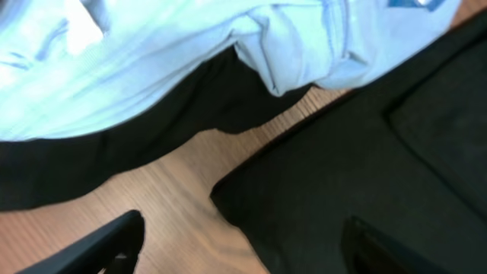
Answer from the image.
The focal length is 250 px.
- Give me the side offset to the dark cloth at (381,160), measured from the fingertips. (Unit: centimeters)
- Looks like 10.4 centimeters to the right.
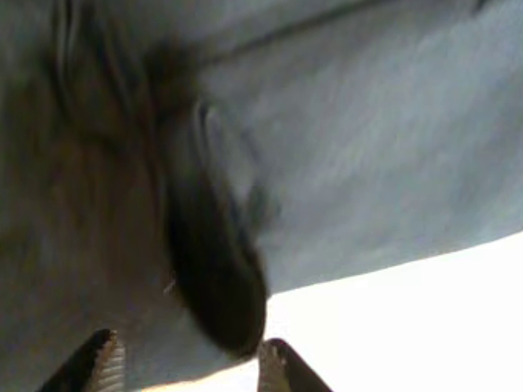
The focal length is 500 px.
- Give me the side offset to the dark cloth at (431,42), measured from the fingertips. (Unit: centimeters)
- Looks like 7.9 centimeters to the right.
